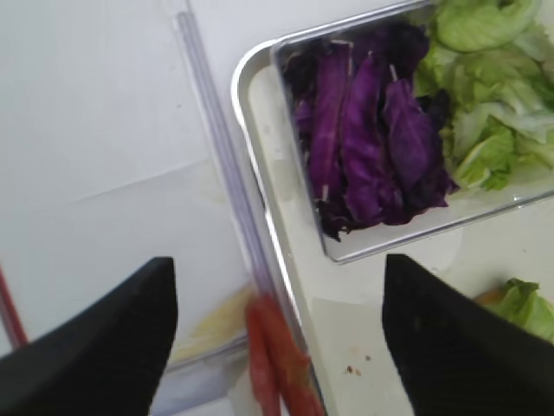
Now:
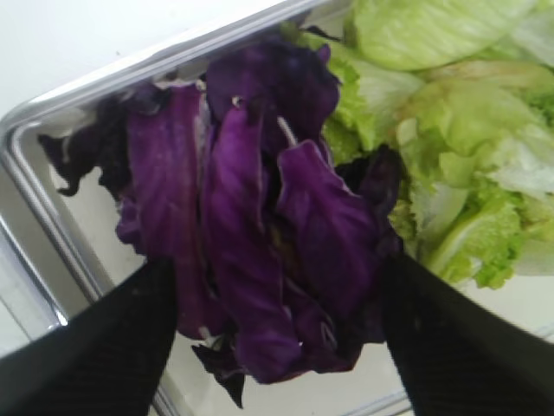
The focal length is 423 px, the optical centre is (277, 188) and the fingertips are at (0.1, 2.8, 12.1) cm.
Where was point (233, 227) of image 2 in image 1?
[357, 122]
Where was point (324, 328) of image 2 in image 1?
[395, 195]
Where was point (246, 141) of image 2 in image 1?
[371, 75]
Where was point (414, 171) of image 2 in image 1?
[458, 98]
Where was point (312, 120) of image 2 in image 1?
[410, 64]
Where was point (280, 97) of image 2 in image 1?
[393, 54]
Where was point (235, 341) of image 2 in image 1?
[345, 192]
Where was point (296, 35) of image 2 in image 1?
[409, 20]
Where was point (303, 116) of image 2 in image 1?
[405, 62]
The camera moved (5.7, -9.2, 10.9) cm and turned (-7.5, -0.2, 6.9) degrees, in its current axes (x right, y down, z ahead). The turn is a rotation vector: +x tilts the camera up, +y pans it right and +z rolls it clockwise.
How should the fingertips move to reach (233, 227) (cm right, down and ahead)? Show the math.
Same point in image 1: (357, 122)
Lens distortion: small
Corrected for the turn = (357, 122) rotated by (7.5, 0.2, -6.9) degrees = (349, 54)
Parallax in y = 54 - 227 = -173 px
Pixels from centre = 54 - 188 = -134 px
Depth = (focal length * move down - pixels from centre * move ahead) / parallax = (423 * (-9.2) - (-134) * 10.9) / (-173) = (-3891.6 - (-1460.6)) / (-173) = -2431 / (-173) = 14.1 cm
Right of the camera = (x - centre x) * depth / focal length = (233 - 277) * 14.1 / 423 = -1.5 cm
Down from the camera = (y - centre y) * depth / focal length = (227 - 188) * 14.1 / 423 = 1.3 cm
From the fingertips = (right, down, depth) - fingertips = (-1.5, 1.3, 14.1) - (0.1, 2.8, 12.1) = (-1.6, -1.5, 2.0) cm
Is that point where the fingertips would close? no
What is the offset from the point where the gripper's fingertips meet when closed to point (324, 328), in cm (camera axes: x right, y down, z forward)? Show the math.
Same point in image 1: (395, 195)
Lens distortion: small
Corrected for the turn = (395, 195) rotated by (7.5, 0.2, -6.9) degrees = (394, 125)
Parallax in y = 125 - 328 = -203 px
Pixels from centre = 125 - 188 = -63 px
Depth = (focal length * move down - pixels from centre * move ahead) / parallax = (423 * (-9.2) - (-63) * 10.9) / (-203) = (-3891.6 - (-686.7)) / (-203) = -3204.9 / (-203) = 15.8 cm
Right of the camera = (x - centre x) * depth / focal length = (324 - 277) * 15.8 / 423 = 1.8 cm
Down from the camera = (y - centre y) * depth / focal length = (328 - 188) * 15.8 / 423 = 5.2 cm
From the fingertips = (right, down, depth) - fingertips = (1.8, 5.2, 15.8) - (0.1, 2.8, 12.1) = (1.7, 2.4, 3.7) cm
Is that point where the fingertips would close? no
